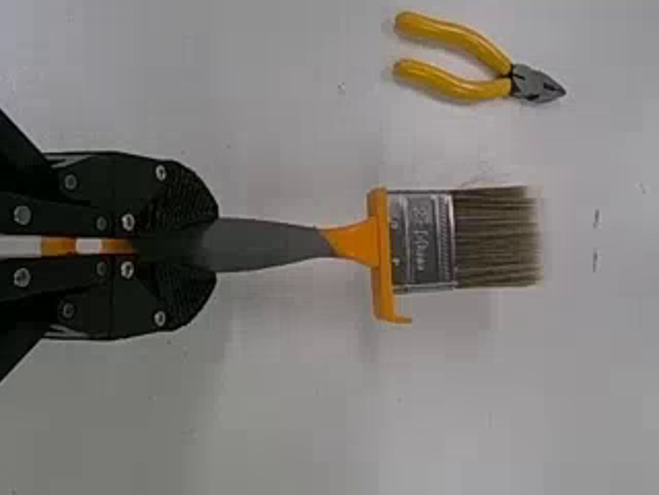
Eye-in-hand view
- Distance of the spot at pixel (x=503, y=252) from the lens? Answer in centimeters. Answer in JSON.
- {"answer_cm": 21.7}
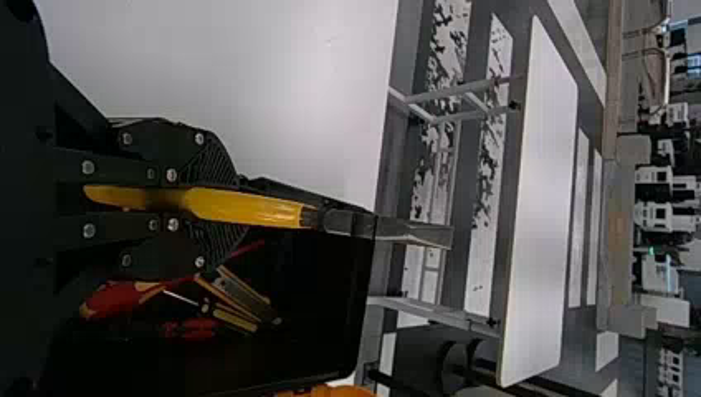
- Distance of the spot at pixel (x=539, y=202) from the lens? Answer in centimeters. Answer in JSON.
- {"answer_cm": 123.3}
